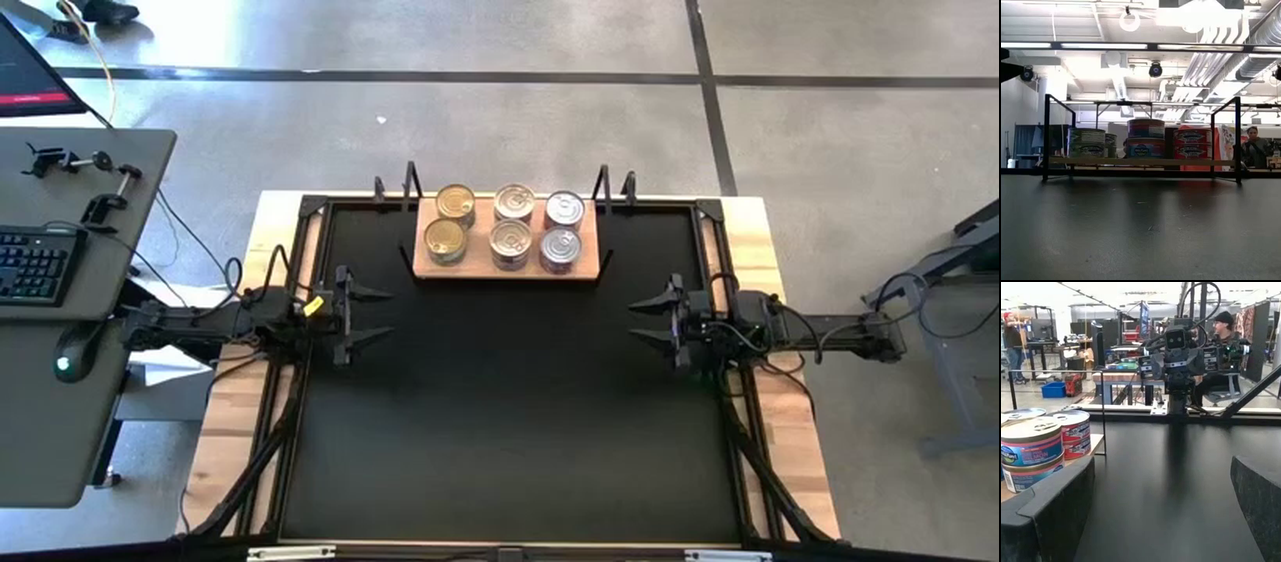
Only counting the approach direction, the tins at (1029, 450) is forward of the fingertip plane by 18.9 centimetres.
